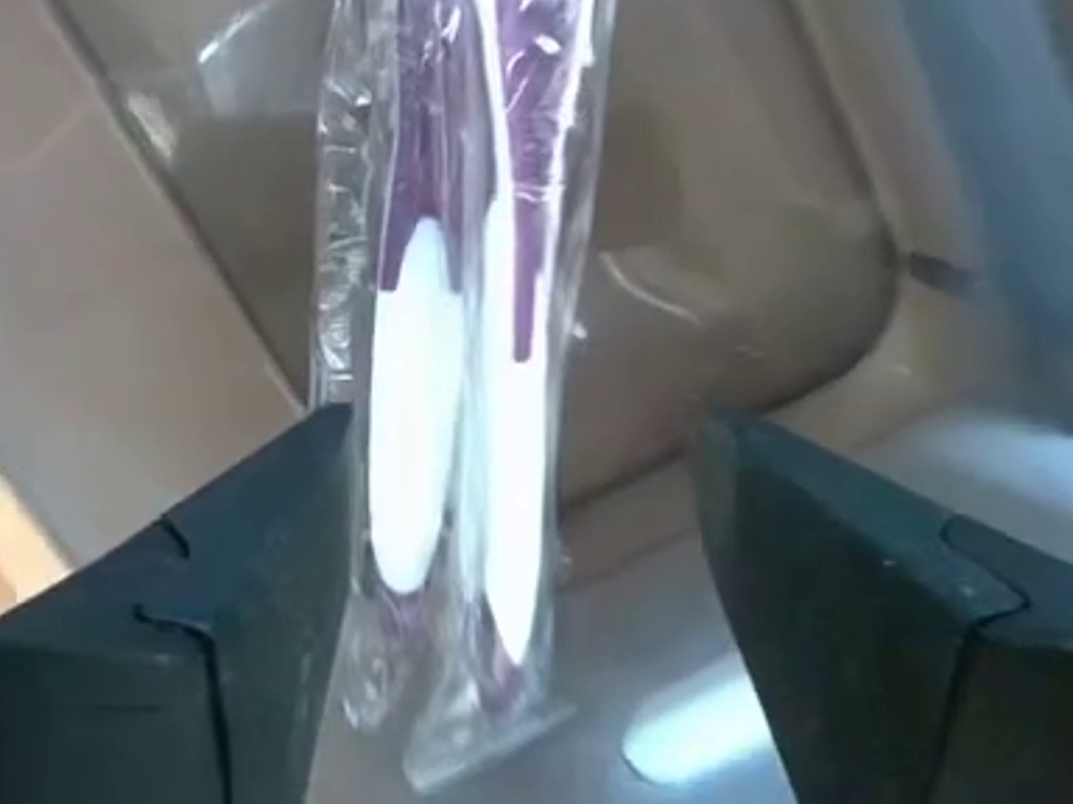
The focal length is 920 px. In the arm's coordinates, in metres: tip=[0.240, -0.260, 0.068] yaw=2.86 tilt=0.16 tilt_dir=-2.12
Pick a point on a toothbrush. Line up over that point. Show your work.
Toothbrush: pixel (417, 328)
Going straight down, the gripper lands at: (523, 385)
Offset right in the image ≈ -0.016 m
Offset up in the image ≈ 0.007 m
Image right, in the arm's axes = (cos(yaw), sin(yaw)) = (cos(2.86), sin(2.86)) = (-0.961, 0.278)
Image up, in the arm's axes = (-sin(yaw), cos(yaw)) = (-0.278, -0.961)
Move = offset right × image right + offset up × image up = -0.016 × (-0.961, 0.278) + 0.007 × (-0.278, -0.961) = (0.013, -0.011) m
New position = tip + move = (0.240, -0.260) + (0.013, -0.011) = (0.253, -0.271) m
Length of the move = √(0.013² + (-0.011)²) = 0.017 m
Lined up before moving (within 0.02 m)? 0.017 < 0.02, so yes
